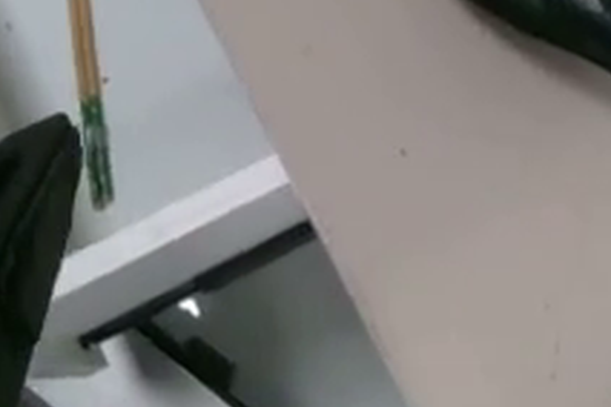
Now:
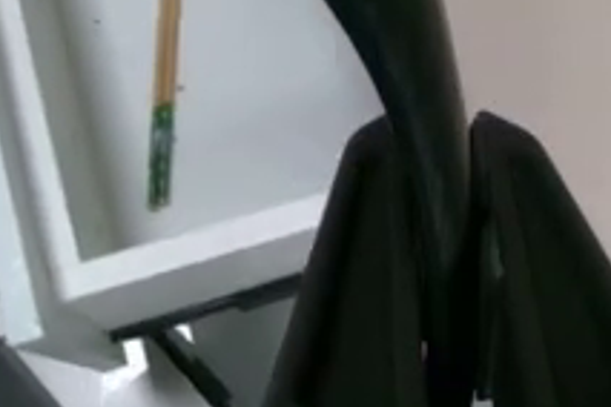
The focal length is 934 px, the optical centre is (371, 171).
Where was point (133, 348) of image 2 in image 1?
[111, 347]
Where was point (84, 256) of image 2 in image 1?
hidden
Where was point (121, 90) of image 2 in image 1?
[45, 92]
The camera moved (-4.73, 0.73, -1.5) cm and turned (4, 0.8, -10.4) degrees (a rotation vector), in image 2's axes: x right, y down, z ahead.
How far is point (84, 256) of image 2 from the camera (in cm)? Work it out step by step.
Match in image 1: hidden, so can't triangulate
Depth by eye: about 49.9 cm
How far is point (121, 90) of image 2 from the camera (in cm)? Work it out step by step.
Match in image 1: (45, 92)
Lens distortion: small
Corrected for the turn = (45, 92) rotated by (-4, -0.8, 10.4) degrees = (46, 98)
Disparity in x = 46 - 121 = -75 px
Pixels from centre = 46 - 371 = -325 px
Depth = (focal length * move right - pixels from centre * move ahead) / disparity = (934 * (-4.73) - (-325) * (-1.5)) / (-75) = (-4417.82 - 487.5) / (-75) = -4905.32 / (-75) = 65.4 cm
